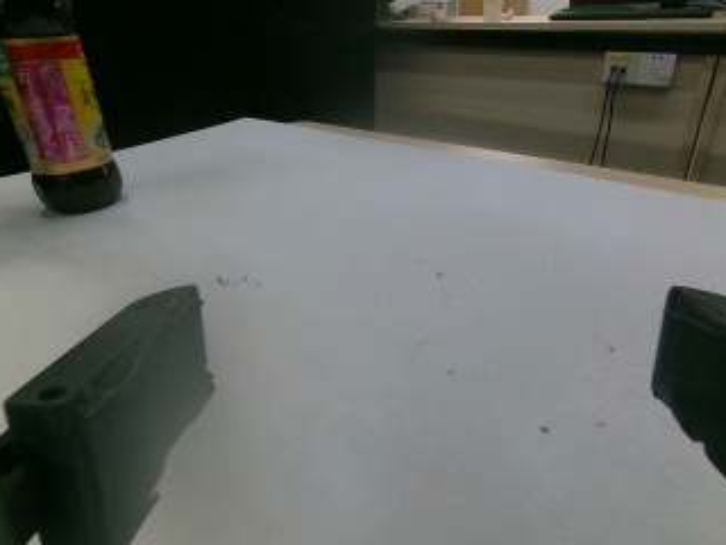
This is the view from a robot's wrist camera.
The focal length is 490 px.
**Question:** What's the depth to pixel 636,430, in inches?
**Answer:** 7 inches

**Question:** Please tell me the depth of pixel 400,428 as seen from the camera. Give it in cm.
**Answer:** 19 centimeters

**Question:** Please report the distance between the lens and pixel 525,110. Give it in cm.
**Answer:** 149 centimeters

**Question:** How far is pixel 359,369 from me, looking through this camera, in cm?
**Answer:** 22 centimeters

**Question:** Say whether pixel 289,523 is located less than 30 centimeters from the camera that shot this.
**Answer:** Yes

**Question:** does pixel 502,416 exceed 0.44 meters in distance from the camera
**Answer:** No

